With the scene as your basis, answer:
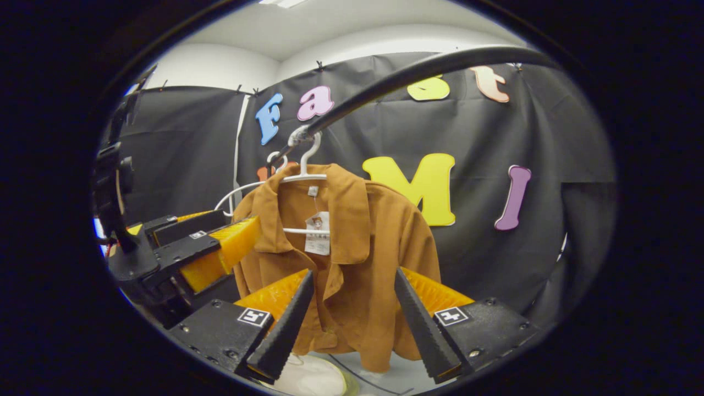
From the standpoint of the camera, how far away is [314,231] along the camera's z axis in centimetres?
29.0

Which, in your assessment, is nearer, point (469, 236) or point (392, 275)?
point (392, 275)

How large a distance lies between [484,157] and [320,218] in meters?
0.646

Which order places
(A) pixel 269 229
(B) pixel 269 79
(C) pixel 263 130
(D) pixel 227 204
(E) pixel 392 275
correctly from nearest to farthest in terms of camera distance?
(E) pixel 392 275 → (A) pixel 269 229 → (D) pixel 227 204 → (C) pixel 263 130 → (B) pixel 269 79

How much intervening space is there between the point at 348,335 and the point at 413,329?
0.315 meters

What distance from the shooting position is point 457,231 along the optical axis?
57.6 cm

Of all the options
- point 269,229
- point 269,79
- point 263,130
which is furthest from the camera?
point 269,79

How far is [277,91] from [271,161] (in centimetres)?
81.4

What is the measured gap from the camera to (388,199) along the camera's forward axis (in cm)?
24.3

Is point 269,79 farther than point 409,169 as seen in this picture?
Yes

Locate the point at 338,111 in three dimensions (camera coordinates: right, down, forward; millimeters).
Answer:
(-16, -115, 173)

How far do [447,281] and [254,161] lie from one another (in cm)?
121.1

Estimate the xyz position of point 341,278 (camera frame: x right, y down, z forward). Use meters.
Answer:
(-0.016, 0.122, 0.229)

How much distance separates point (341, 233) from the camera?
0.231 meters

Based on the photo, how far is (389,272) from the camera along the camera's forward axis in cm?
22.5

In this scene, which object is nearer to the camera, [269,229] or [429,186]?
[269,229]

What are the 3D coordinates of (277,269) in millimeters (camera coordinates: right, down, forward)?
(-137, 138, 279)

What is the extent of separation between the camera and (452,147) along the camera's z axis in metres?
0.565

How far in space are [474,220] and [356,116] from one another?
27.01 inches

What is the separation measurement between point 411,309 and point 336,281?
6.65 inches

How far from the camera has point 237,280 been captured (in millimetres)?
307

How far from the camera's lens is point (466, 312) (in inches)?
2.41

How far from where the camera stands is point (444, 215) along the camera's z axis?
0.588 m
